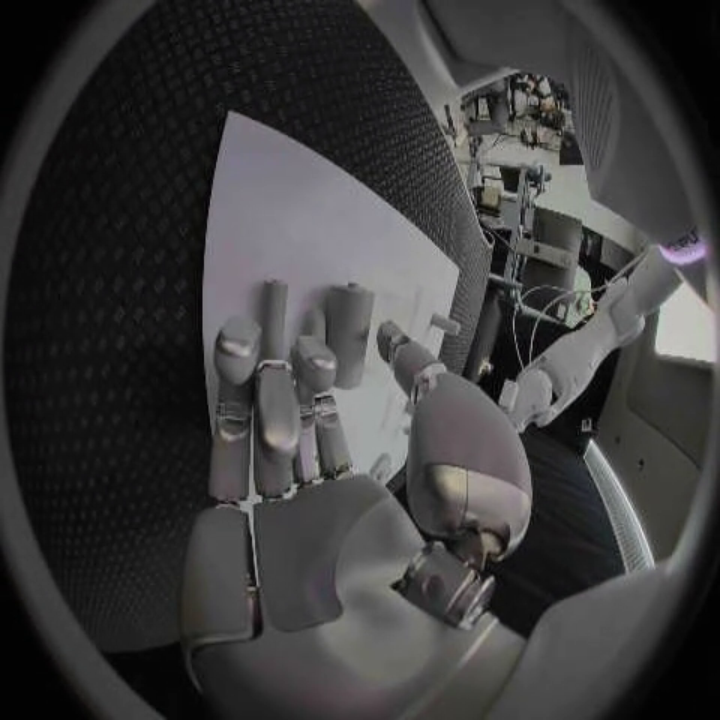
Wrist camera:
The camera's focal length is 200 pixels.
> How far from the camera would you say the task board located at x=300, y=210 is? Tell me briefly.
4.4 in, roughly.
> Using depth, how far is the spot at x=258, y=251 from the task board located at x=300, y=210? Tell me briefly.
Close to 1.4 in.
> Checking: how far is the spot at x=200, y=315 from my camera right now? Answer in a sentence.
It's about 3.7 in away.
> What is the Euclidean distance between the spot at x=350, y=141 and the spot at x=519, y=233? Tell me briefly.
Roughly 51.5 in.
